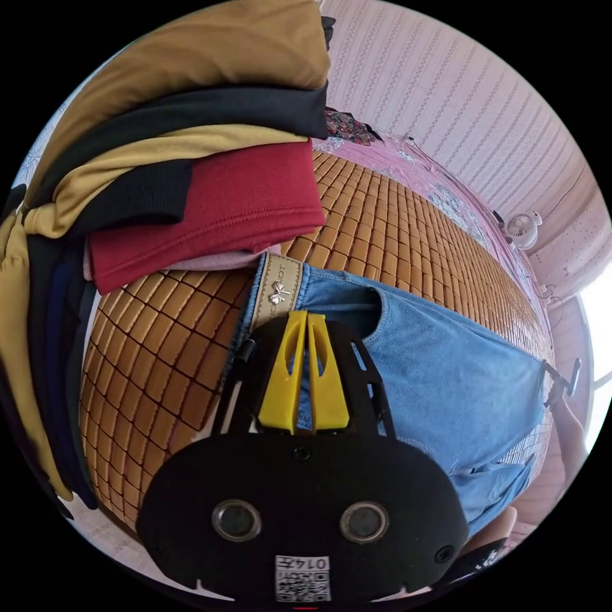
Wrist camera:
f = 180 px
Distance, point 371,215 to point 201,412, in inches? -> 16.3 in
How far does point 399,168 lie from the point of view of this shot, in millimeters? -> 534 mm
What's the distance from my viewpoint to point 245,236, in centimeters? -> 15.3 cm
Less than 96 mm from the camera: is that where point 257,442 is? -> yes
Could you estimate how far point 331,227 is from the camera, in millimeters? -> 277 mm
